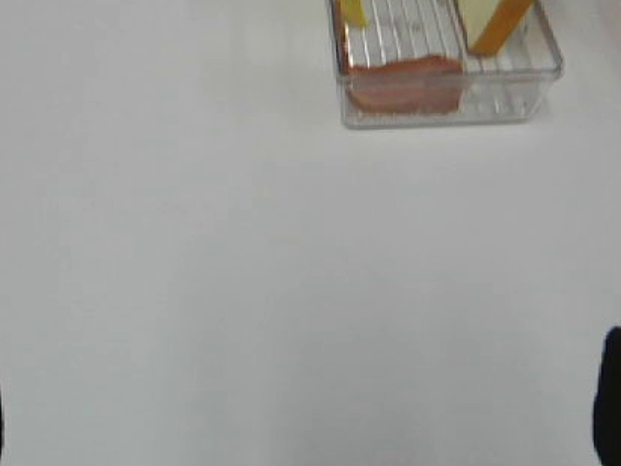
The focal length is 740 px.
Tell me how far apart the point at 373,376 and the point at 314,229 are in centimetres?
9.1

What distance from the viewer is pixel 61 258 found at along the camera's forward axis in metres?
0.407

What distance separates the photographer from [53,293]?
395 mm

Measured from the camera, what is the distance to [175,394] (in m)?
0.367

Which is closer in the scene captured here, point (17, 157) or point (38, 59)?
point (17, 157)

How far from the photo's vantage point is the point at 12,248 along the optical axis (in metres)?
0.410

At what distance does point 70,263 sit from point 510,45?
0.314 meters

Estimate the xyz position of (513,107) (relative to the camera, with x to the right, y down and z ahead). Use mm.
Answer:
(125, -78, 460)

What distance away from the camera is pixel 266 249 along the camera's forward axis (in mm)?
413

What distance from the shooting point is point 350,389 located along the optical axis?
1.214 feet

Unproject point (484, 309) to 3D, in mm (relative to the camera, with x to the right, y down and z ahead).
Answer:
(91, 40, 396)

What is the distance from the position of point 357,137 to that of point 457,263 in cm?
10.3

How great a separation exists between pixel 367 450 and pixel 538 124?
236 mm

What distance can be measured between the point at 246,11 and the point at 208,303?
0.769 ft

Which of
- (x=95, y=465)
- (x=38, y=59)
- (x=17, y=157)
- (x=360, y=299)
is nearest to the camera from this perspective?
(x=95, y=465)

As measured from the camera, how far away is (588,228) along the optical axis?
16.77 inches

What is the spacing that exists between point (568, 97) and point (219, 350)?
0.280 meters

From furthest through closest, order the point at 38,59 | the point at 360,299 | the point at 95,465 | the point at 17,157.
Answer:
the point at 38,59 > the point at 17,157 > the point at 360,299 > the point at 95,465

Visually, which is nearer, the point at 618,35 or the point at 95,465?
the point at 95,465

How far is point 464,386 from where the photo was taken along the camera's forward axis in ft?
1.221

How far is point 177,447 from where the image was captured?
0.353 m

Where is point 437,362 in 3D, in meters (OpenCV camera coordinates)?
(0.064, 0.065, 0.379)

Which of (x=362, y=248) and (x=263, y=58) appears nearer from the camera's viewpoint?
(x=362, y=248)
